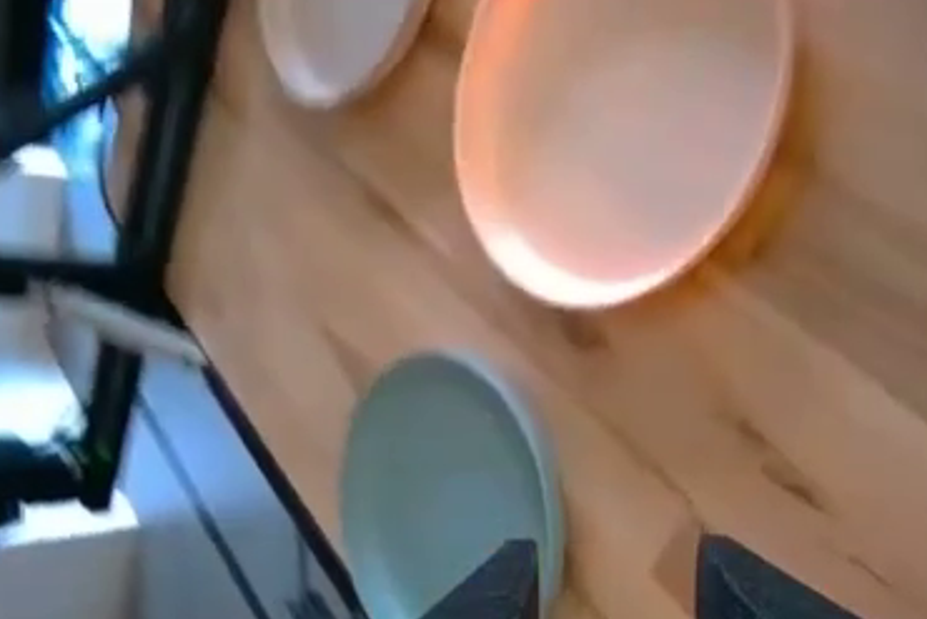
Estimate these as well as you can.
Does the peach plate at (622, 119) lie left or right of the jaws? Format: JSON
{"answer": "right"}
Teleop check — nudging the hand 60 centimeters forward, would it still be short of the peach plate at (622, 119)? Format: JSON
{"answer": false}
